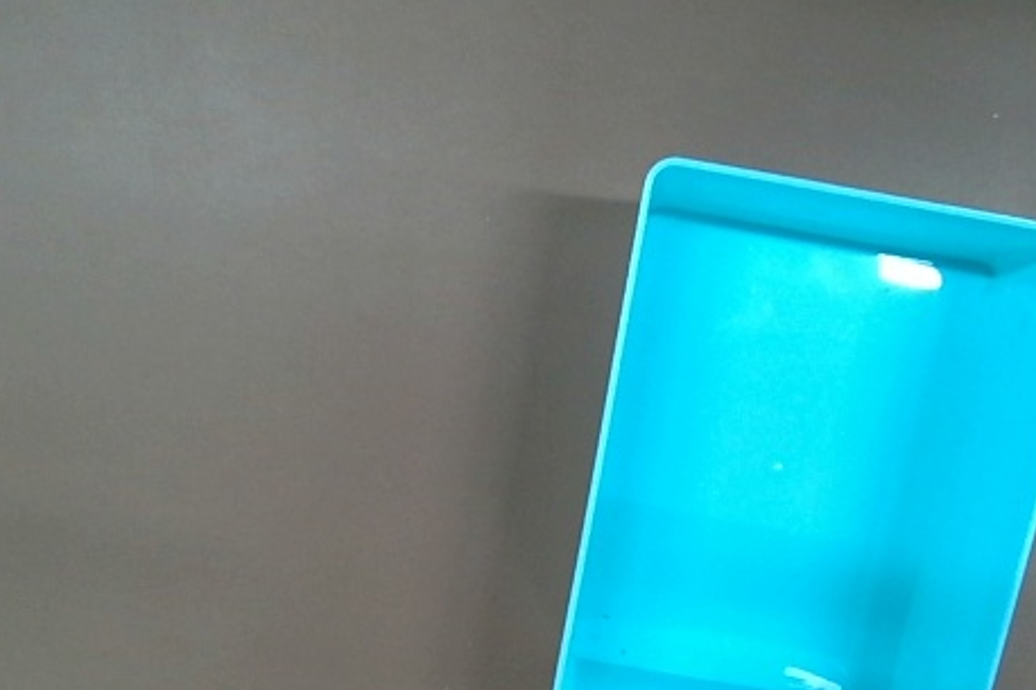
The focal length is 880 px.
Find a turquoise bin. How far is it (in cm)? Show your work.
Location: (847, 365)
Opposite edges: (599, 444), (1033, 523)
Size in pixels = sqrt((1033 - 599)^2 + (523 - 444)^2) = 441 px
Physical size: about 25.3 cm
Distance = focal length * physical size / size in pixels = 880 * 25.3 / 441 = 50.5 cm
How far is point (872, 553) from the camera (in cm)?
57.5
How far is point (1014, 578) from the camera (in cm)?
47.0
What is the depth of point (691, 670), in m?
0.592
